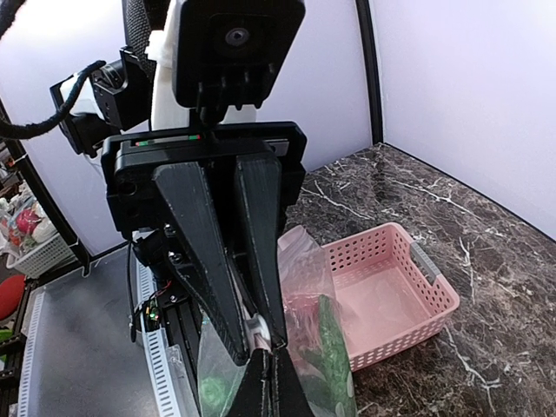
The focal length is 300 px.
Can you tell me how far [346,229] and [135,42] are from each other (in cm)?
56.9

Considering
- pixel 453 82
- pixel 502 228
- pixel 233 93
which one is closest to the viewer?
pixel 233 93

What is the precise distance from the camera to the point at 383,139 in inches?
37.78

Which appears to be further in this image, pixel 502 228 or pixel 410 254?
pixel 502 228

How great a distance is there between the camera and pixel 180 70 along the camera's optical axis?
0.274 feet

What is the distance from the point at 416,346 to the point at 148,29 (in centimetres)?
50.5

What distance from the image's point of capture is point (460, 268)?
0.481 metres

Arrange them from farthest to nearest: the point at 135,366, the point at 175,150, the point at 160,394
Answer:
1. the point at 135,366
2. the point at 160,394
3. the point at 175,150

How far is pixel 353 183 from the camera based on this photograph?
0.777 m

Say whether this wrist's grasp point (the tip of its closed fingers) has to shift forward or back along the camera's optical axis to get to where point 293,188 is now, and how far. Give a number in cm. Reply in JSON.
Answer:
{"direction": "forward", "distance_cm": 7.6}

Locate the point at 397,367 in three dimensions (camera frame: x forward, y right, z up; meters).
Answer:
(0.376, 0.191, -0.238)

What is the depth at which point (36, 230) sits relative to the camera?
67.8 cm

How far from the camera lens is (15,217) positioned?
0.684m

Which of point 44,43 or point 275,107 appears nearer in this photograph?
point 44,43

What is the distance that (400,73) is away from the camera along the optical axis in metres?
0.750

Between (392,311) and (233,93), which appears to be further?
(392,311)

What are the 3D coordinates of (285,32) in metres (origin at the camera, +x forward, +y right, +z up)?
(0.079, 0.005, 0.053)

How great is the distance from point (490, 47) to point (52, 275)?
4.260 ft

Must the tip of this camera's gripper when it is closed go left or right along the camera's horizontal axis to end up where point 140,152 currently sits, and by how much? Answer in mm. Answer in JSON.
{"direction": "left", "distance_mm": 55}

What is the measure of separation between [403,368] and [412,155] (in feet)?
2.203

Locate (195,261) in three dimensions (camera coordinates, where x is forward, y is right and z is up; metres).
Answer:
(0.107, -0.027, -0.019)

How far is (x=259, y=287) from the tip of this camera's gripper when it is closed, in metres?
0.027

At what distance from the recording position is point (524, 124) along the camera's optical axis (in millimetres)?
455

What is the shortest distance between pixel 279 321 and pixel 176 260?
6.3 cm

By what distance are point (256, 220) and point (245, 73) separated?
5.4 cm

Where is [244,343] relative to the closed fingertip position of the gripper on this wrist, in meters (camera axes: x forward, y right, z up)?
(0.004, -0.009, 0.005)

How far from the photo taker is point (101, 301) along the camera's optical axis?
24.24 inches
